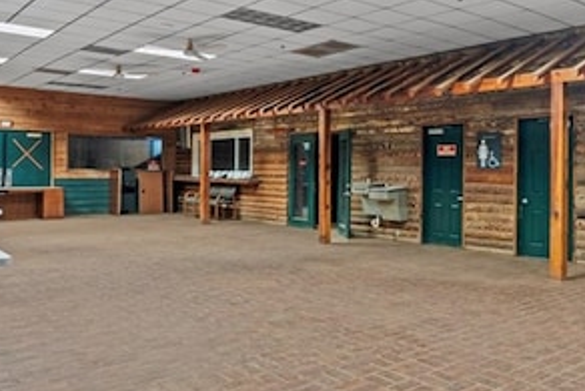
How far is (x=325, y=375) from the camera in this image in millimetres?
3991

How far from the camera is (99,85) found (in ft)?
49.3

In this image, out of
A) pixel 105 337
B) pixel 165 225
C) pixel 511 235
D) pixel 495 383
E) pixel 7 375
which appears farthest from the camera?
pixel 165 225

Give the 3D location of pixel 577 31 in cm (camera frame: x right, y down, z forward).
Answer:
(376, -217, 732)

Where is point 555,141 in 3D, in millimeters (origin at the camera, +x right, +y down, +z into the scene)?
(3118, -631, 6694)

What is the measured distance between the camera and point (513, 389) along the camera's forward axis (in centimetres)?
353

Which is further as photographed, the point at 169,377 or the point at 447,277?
the point at 447,277

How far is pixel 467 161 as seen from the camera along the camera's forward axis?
929 centimetres

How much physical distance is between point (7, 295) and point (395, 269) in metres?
4.21

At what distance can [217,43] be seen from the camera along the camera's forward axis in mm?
9510

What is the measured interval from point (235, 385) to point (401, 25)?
5373 mm

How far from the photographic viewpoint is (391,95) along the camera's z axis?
27.7ft

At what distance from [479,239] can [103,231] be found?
7.66 meters

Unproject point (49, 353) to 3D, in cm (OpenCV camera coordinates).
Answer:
(-163, 109, 478)

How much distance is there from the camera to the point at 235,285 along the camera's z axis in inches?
278

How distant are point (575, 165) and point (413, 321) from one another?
13.1ft

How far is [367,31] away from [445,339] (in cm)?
486

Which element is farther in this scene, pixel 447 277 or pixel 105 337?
pixel 447 277

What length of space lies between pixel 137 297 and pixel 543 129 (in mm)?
5609

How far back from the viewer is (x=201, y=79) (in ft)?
44.2

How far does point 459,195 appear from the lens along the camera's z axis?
9480mm

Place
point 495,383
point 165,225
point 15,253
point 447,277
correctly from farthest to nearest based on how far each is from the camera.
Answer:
point 165,225
point 15,253
point 447,277
point 495,383

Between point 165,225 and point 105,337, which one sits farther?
point 165,225
